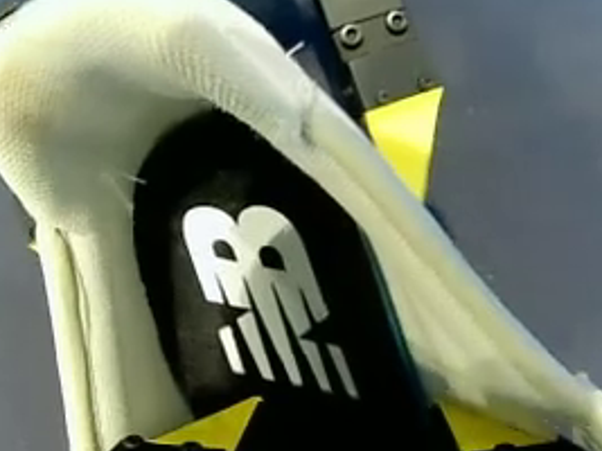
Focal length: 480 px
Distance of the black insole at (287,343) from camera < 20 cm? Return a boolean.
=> true
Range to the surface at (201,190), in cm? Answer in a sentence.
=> I'd estimate 11.7 cm.
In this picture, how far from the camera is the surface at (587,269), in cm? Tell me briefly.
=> Around 14.7 cm.
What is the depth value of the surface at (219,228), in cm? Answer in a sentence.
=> It's about 11.8 cm away.
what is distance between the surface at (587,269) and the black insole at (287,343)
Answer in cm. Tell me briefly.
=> approx 11.0 cm
